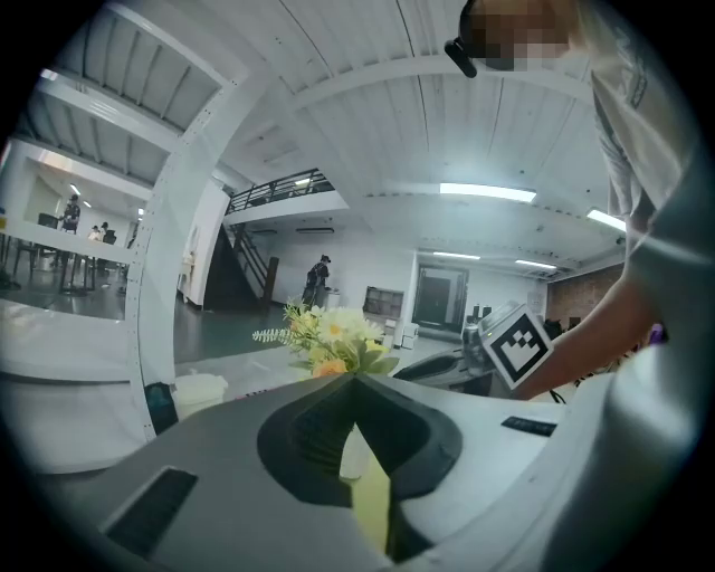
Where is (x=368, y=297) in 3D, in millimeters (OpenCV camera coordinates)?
(237, 296, 4004)

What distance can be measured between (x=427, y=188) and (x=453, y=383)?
2.94 meters

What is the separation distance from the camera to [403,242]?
3945 millimetres

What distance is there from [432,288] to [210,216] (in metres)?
6.98

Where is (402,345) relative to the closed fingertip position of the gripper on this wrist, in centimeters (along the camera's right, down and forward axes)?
(108.8, 143.6, 383.6)

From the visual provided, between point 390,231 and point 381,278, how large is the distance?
121.8 cm

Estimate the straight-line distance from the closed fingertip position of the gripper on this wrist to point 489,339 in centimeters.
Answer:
13.1

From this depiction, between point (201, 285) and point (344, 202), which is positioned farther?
point (344, 202)

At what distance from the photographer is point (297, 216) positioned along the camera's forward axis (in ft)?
12.44

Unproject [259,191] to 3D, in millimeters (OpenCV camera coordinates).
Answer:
(-3493, -3339, 5045)

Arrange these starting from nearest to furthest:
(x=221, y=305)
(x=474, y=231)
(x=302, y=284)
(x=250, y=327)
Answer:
(x=250, y=327) < (x=221, y=305) < (x=474, y=231) < (x=302, y=284)

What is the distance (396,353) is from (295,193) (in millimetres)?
4927

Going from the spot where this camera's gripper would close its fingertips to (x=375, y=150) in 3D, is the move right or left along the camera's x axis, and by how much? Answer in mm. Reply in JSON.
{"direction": "right", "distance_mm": 223}

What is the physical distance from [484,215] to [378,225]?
2359mm

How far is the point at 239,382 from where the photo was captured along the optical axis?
1188 mm

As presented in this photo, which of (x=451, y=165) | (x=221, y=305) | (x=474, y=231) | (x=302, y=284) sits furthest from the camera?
(x=302, y=284)

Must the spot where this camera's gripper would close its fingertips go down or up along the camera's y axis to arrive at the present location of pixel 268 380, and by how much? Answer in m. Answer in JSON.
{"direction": "down", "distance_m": 0.908}

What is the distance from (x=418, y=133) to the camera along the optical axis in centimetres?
144.8

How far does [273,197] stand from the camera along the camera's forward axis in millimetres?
4558

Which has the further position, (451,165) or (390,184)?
(390,184)

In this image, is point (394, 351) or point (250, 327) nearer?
point (250, 327)

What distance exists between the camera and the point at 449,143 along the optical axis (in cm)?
145.6

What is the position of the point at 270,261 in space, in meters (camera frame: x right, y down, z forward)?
(-2.064, -0.556, 3.715)

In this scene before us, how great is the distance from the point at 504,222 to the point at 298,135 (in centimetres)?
376.2

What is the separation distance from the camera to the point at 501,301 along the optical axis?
485.4 cm

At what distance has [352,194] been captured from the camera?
274.3cm

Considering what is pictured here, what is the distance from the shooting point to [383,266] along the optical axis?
4.00 metres
